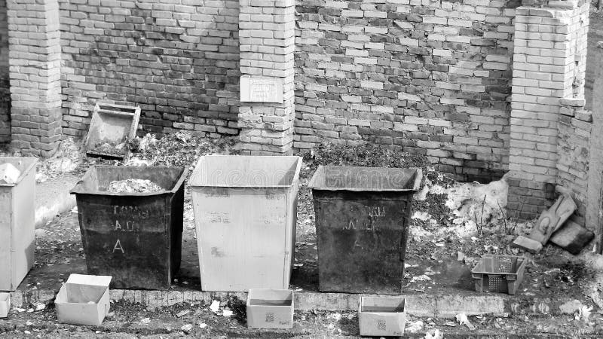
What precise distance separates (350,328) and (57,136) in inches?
191

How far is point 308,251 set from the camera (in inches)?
348

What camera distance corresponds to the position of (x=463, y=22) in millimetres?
9336

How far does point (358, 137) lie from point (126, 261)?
310cm

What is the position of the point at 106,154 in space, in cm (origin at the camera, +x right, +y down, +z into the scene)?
(-212, -16, 1066)

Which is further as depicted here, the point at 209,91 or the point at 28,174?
the point at 209,91

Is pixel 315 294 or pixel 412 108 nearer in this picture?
pixel 315 294

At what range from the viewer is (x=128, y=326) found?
25.4 feet

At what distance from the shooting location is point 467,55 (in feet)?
30.8

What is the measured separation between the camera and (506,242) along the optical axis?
29.2ft

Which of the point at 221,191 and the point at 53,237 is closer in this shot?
the point at 221,191

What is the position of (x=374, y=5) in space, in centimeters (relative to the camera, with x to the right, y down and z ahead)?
(72, -161, 962)

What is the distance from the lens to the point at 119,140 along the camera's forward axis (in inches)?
424

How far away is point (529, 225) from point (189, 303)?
3267 millimetres

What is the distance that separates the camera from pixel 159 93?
10664 mm

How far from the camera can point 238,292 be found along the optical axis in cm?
796

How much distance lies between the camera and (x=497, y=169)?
955 cm

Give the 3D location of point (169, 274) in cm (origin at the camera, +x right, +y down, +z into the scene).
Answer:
(-108, 86, 799)

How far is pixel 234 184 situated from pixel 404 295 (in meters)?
1.79

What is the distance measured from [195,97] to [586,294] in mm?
4678

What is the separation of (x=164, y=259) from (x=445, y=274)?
7.77 ft
